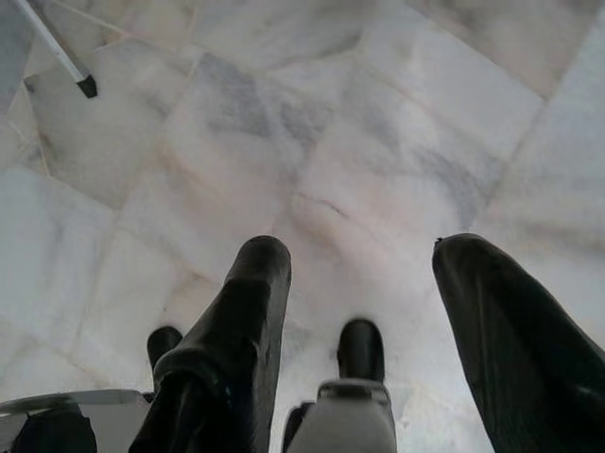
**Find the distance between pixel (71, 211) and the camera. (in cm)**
71.5

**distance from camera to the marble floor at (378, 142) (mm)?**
637

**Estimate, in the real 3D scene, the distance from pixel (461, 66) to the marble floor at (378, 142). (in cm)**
18.4

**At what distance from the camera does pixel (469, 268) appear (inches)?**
3.4

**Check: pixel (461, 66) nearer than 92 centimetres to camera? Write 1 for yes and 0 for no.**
1

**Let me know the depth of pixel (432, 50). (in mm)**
634

